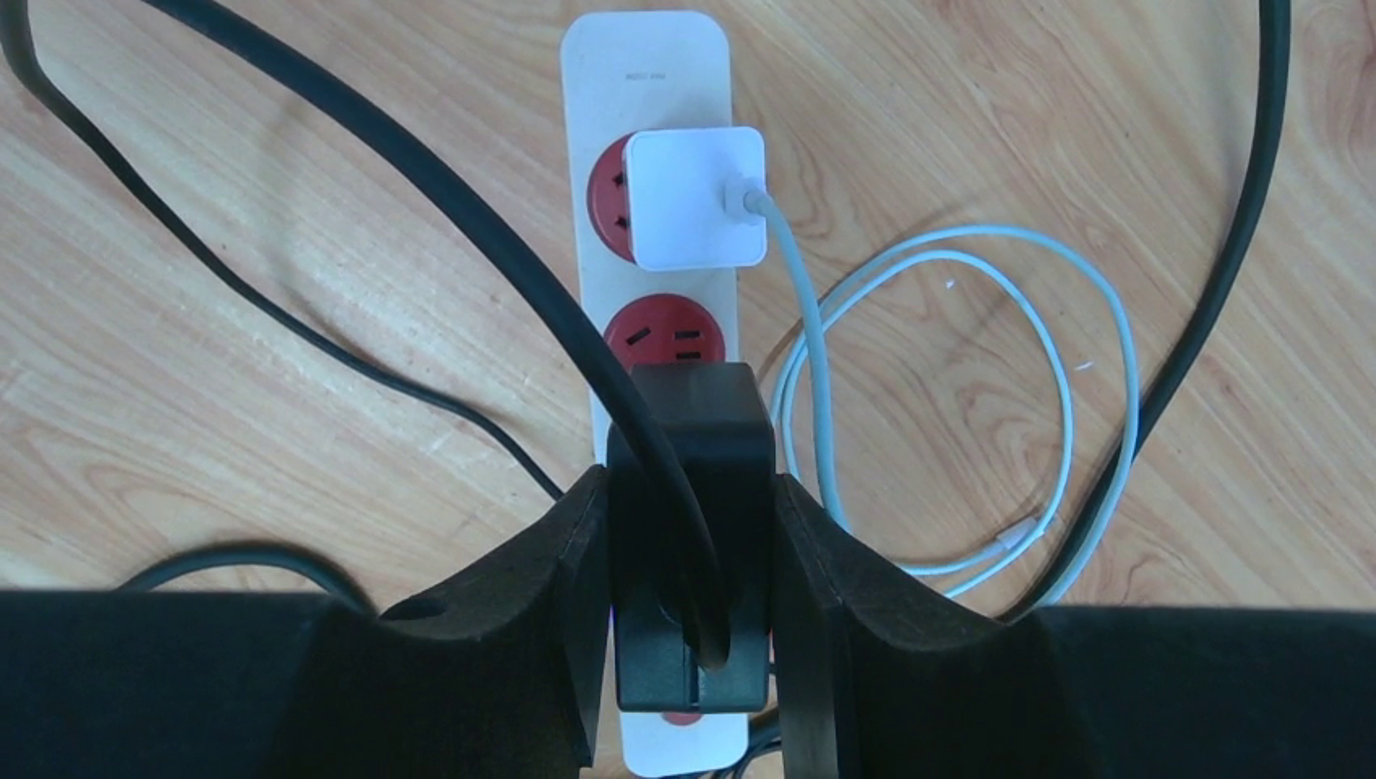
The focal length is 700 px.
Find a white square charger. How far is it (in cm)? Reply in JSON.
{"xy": [693, 198], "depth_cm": 16.4}
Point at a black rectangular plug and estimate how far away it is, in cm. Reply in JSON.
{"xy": [692, 430], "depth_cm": 12.6}
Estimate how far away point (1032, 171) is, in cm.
23.5
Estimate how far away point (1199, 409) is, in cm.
26.9
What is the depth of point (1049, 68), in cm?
22.7
